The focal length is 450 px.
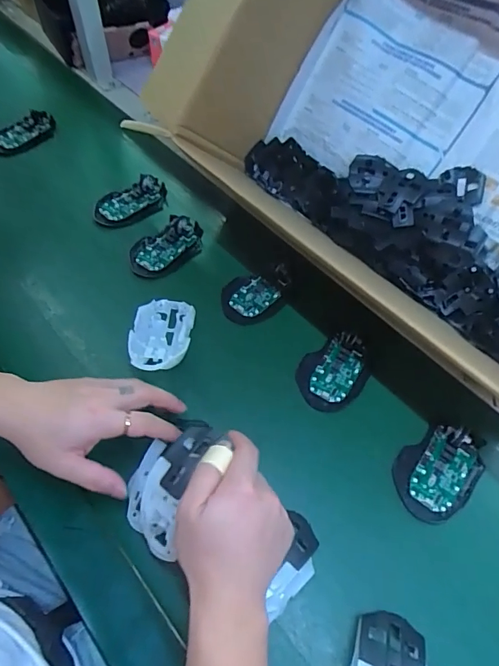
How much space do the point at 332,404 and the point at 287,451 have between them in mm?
75

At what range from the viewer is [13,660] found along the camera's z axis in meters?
0.357

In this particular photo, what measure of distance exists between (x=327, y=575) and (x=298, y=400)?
176mm

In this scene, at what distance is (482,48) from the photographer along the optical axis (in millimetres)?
557

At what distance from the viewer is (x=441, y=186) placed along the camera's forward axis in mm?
580

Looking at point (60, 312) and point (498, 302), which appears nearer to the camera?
point (498, 302)

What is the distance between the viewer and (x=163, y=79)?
94.1 cm

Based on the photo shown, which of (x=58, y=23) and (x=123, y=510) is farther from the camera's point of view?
(x=58, y=23)

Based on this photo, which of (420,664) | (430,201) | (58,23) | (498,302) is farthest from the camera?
(58,23)

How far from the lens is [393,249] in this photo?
1.844 ft

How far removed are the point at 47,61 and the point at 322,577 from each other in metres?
1.046

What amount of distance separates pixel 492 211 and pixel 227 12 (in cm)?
58.8

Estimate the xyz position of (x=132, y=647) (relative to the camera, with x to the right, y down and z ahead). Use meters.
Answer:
(-0.100, 0.269, 0.386)

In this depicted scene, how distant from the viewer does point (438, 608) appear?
40.4cm

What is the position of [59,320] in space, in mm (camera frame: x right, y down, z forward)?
(-244, -16, 582)

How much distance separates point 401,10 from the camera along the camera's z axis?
578mm

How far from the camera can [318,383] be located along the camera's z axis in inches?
20.46

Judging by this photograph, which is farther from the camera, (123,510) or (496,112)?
(496,112)

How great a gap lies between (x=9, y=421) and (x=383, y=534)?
1.188 feet

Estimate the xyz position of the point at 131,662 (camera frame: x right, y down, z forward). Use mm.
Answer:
(-99, 278, 380)

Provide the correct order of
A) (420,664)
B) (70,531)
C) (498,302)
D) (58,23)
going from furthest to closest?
(58,23)
(498,302)
(70,531)
(420,664)

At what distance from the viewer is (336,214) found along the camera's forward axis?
0.583 meters

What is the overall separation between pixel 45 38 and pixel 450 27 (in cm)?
83.7
